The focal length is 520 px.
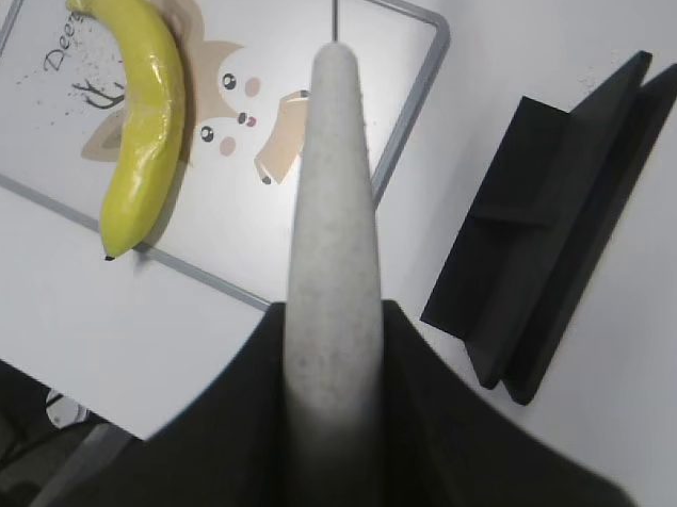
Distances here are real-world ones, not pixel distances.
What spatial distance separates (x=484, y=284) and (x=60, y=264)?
297 mm

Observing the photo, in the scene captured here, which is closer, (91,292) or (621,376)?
(621,376)

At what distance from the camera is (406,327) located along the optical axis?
0.338 ft

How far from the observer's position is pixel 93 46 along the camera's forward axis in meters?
0.368

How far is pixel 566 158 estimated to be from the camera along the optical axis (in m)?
0.262

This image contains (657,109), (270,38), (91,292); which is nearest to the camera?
(657,109)

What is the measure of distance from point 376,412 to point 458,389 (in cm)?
1.6

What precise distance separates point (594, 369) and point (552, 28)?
20.9 cm

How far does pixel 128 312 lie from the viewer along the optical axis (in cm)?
37.4

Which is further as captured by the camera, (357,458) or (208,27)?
(208,27)

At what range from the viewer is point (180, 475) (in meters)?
0.061

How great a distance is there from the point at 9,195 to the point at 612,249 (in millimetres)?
415

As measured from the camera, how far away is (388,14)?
330 mm

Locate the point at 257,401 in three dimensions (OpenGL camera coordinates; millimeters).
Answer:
(-12, -22, -79)

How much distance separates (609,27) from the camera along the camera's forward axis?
1.023 ft

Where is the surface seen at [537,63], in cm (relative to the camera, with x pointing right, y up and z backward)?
(12.3, 11.7, -32.0)

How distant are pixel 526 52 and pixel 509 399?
0.707 feet

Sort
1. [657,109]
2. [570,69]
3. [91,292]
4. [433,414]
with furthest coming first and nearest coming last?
[91,292]
[570,69]
[657,109]
[433,414]

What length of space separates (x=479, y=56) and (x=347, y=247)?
27.4 cm

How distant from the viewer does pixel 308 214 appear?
4.01 inches

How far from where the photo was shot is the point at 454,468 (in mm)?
62

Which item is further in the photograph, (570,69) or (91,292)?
(91,292)

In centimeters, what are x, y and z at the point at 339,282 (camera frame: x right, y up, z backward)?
(0.0, -0.5, -9.4)
